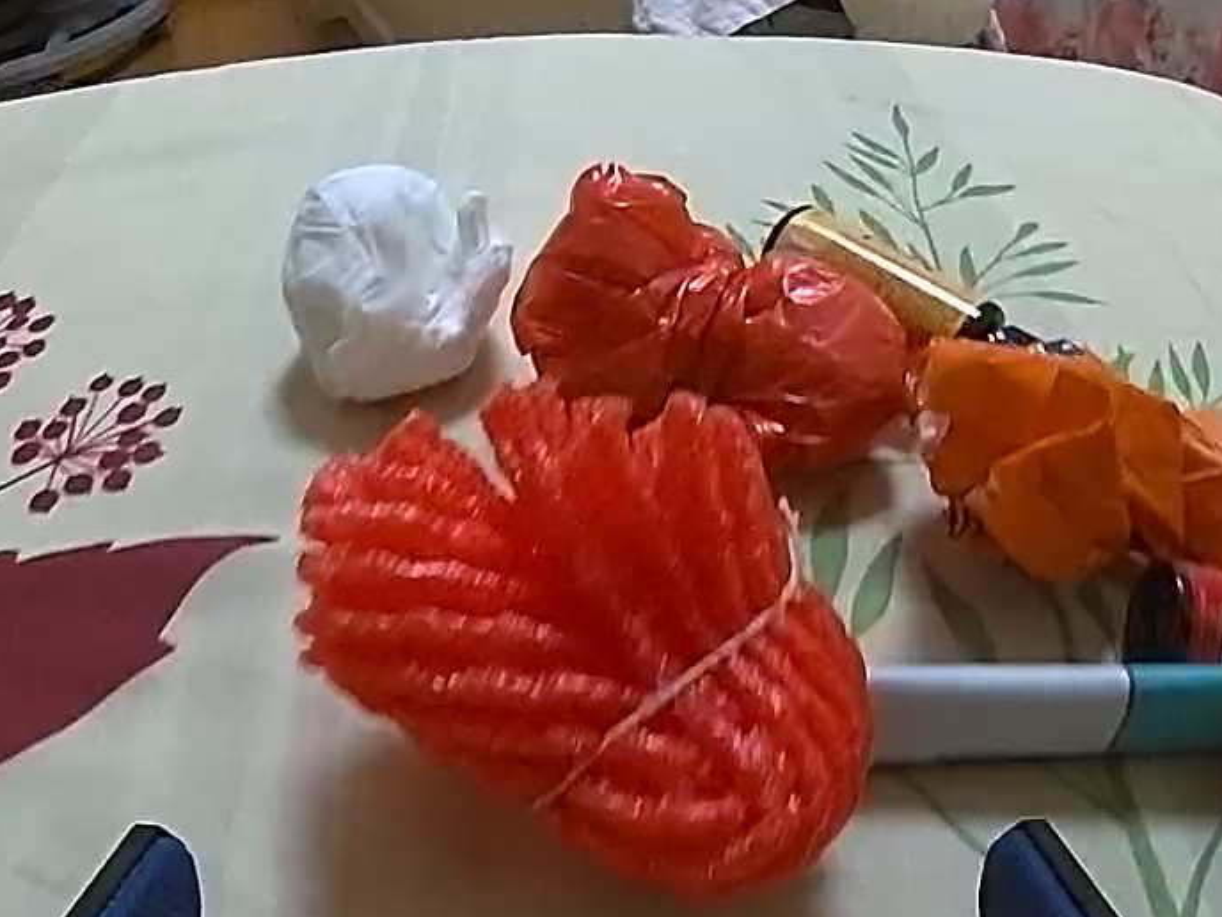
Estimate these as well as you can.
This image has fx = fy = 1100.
Leave the rightmost of the two items and take the other. Which one gets taken, the crumpled orange wrapper or the white wad?
A: the crumpled orange wrapper B: the white wad
B: the white wad
To stack the white wad on top of the crumpled orange wrapper, which way across the picture must the white wad be moved, right or left?
A: left B: right
B: right
Which side of centre would the teal-and-white tube appear on in a copy of this photo wrongly mirrored left-to-right once, left or right?
A: right B: left
B: left
Taking the top-left corner as the origin, which would have the minimum y pixel coordinate, the white wad or the crumpled orange wrapper?
A: the white wad B: the crumpled orange wrapper
A: the white wad
If you stood behind the camera looking the way it points, which hand would be on the side of the teal-and-white tube: left or right?
A: right B: left
A: right
If you slide a card upward over the picture from the bottom, which of the teal-and-white tube or the crumpled orange wrapper disappears later?
A: the crumpled orange wrapper B: the teal-and-white tube
A: the crumpled orange wrapper
